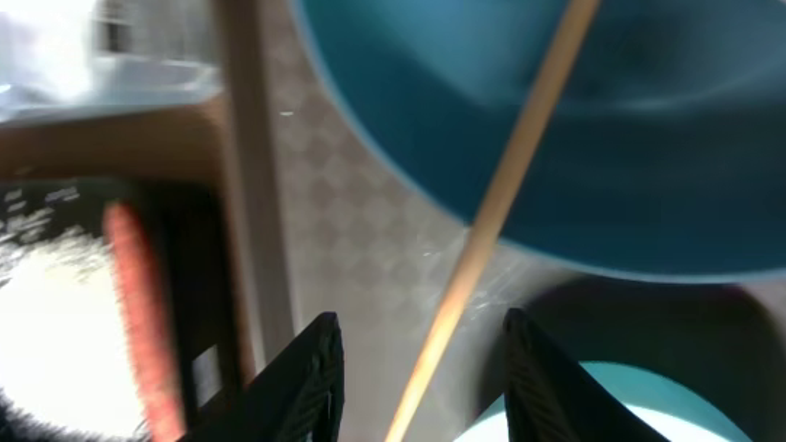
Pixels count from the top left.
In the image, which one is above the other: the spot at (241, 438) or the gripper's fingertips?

The gripper's fingertips.

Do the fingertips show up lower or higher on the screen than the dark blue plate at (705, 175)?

Lower.

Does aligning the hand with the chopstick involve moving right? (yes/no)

Yes.

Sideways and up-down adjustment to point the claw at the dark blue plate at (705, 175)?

0.088 m right, then 0.013 m up.

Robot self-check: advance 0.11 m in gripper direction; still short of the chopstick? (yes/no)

No.

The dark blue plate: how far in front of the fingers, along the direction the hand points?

About 0.057 m.

